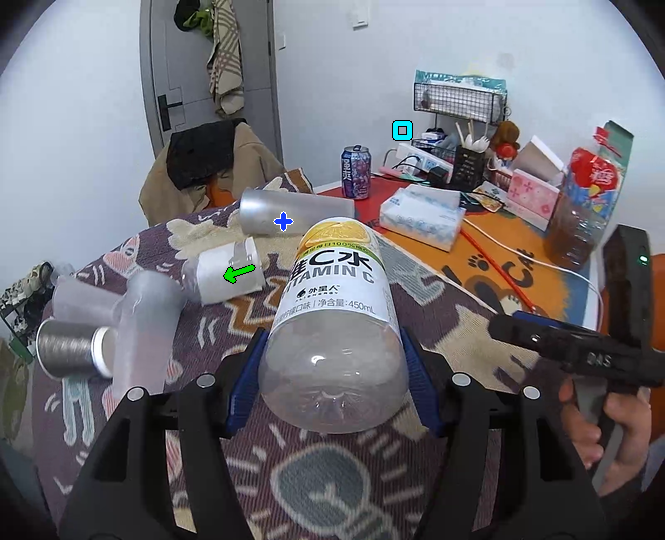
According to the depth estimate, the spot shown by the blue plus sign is 42 cm from the camera.
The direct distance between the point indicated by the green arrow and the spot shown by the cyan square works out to 94 cm.
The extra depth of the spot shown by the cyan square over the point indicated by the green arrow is 62 cm.
